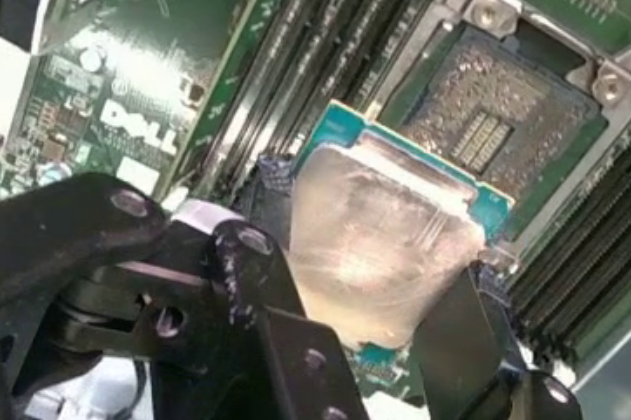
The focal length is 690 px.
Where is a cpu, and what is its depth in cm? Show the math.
Location: (382, 239)
Edge pixels: (291, 192), (447, 281)
Span in pixels = √((447 − 291)² + (281 − 192)²) = 180 px
Physical span ≈ 3.9 cm
Depth = focal length × physical span / span in pixels = 690 × 3.9 / 180 = 14.9 cm
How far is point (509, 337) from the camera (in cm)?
13.4
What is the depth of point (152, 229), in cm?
10.3
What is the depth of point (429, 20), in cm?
20.5
